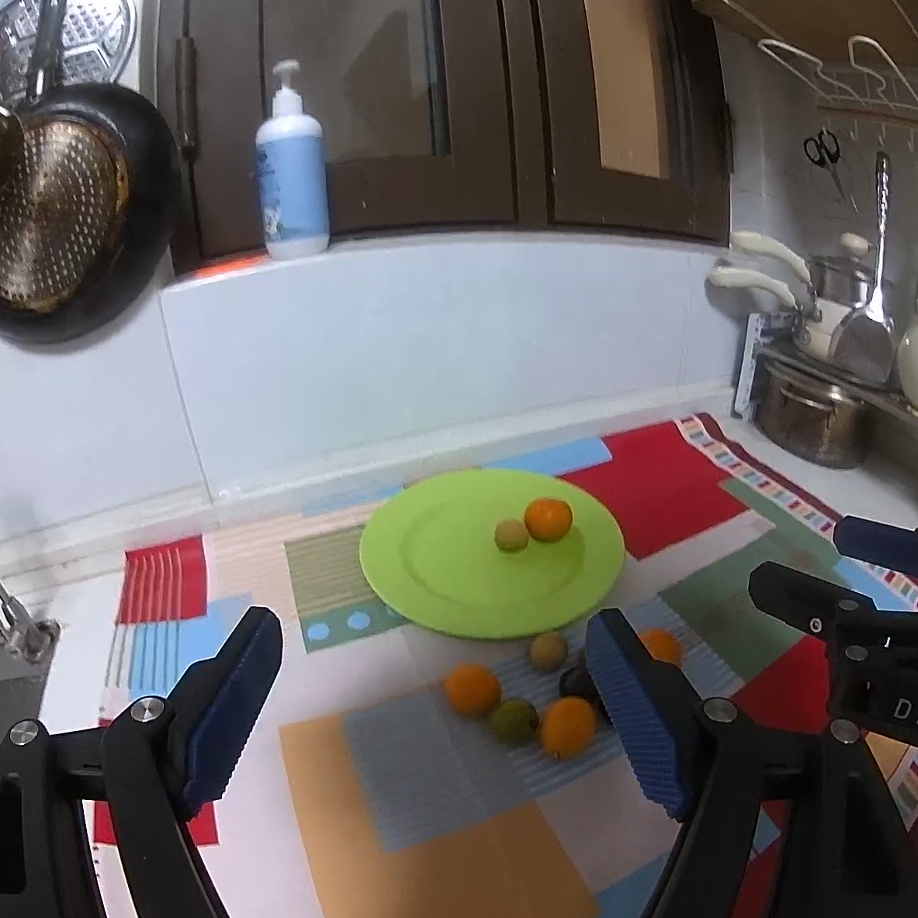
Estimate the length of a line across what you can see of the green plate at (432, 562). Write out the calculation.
Actual size ≈ 21.3 cm
Edge pixels: (359, 554), (623, 554)
Size in pixels = 623 − 359 = 264 px
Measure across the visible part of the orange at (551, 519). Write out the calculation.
Actual size ≈ 4.1 cm
Edge pixels: (524, 519), (572, 519)
Size in pixels = 572 − 524 = 48 px
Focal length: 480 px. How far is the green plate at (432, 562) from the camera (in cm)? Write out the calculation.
Distance = focal length × actual size ÷ size in pixels = 480 × 21.3 ÷ 264 = 38.7 cm
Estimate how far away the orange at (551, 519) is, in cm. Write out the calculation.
Distance = focal length × actual size ÷ size in pixels = 480 × 4.1 ÷ 48 = 41.0 cm
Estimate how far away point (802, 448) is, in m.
0.497
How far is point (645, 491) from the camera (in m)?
0.462
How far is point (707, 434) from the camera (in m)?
0.554
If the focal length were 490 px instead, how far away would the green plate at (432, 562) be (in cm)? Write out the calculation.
Distance = focal length × actual size ÷ size in pixels = 490 × 21.3 ÷ 264 = 39.5 cm
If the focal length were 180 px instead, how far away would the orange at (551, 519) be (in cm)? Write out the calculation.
Distance = focal length × actual size ÷ size in pixels = 180 × 4.1 ÷ 48 = 15.4 cm
